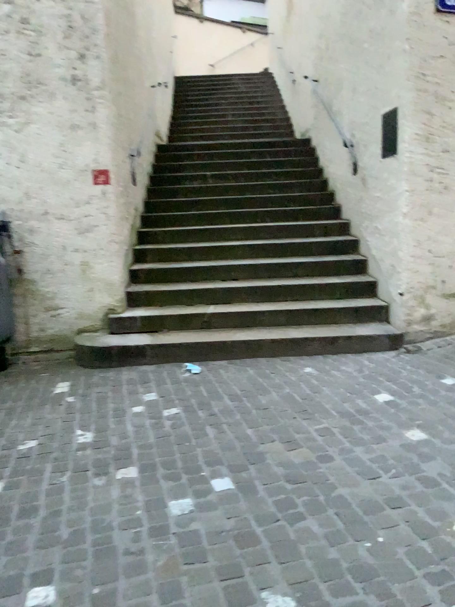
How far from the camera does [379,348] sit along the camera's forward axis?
13.2 feet

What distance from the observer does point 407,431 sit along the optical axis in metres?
2.74

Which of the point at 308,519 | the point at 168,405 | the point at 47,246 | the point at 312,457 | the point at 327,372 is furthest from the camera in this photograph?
the point at 47,246

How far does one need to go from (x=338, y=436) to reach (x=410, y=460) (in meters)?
0.40

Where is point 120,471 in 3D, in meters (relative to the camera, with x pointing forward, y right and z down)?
(2.51, -0.53, 0.88)

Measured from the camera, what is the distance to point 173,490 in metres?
2.33

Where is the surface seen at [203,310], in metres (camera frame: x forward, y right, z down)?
(4.48, -0.20, 0.12)

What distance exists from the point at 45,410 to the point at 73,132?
2.38 meters

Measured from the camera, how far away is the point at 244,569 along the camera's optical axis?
1.85 meters

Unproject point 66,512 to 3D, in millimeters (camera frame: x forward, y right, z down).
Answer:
(2229, -712, 957)

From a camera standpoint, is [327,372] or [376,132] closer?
[327,372]

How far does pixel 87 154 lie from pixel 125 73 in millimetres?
906

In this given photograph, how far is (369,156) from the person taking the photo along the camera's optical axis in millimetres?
4715

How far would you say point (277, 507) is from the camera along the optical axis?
7.13 ft

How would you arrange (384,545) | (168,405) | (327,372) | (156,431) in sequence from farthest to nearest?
(327,372) > (168,405) > (156,431) > (384,545)

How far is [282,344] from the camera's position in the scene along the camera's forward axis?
4129 mm

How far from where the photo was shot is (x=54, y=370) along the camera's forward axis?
405cm

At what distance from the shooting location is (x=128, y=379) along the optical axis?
3.73m

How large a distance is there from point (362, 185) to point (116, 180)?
7.78 ft

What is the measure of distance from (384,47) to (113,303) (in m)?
3.21

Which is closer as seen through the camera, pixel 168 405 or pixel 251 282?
pixel 168 405

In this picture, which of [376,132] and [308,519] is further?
[376,132]

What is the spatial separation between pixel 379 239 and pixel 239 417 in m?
2.48
